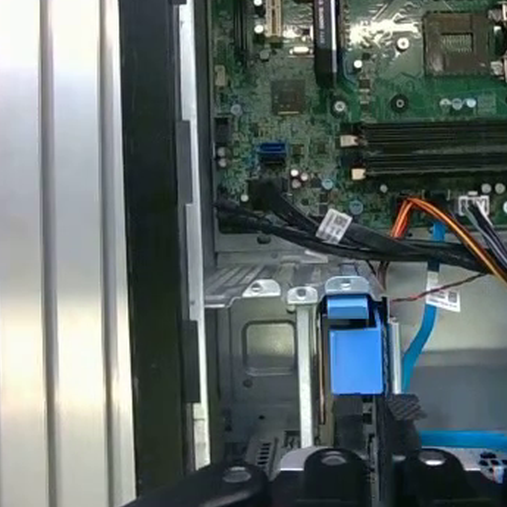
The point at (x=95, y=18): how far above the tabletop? 0.0 centimeters.
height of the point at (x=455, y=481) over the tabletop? 28.7 centimeters.
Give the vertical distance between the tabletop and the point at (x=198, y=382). 17.0 centimeters.
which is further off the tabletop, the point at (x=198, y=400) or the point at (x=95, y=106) The point at (x=198, y=400).
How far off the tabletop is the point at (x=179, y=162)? 17.3 centimeters.
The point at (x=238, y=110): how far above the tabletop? 2.2 centimeters.
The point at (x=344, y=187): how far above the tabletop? 2.2 centimeters.
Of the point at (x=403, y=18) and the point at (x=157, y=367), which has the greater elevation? The point at (x=157, y=367).
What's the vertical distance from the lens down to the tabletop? 39.6 centimeters.
